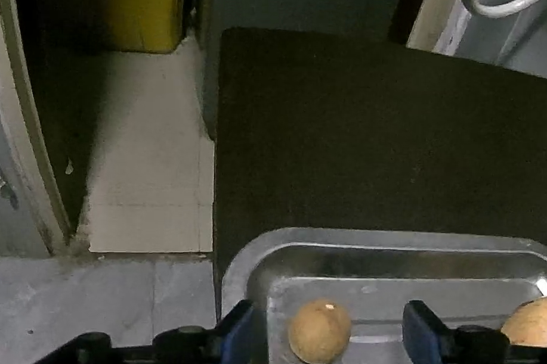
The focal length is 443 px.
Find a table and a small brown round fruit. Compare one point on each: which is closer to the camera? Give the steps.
Table: at (416, 148), depth ≈ 30.7 cm
Small brown round fruit: at (319, 331), depth ≈ 17.7 cm
Compare the depths: 17.7 < 30.7
Answer: small brown round fruit
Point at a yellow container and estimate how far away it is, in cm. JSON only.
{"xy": [130, 5], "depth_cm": 133.0}
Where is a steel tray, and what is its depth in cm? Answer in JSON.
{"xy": [404, 249], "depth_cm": 22.8}
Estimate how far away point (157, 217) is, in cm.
109.2
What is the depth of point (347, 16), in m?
1.067
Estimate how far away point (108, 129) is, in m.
1.236
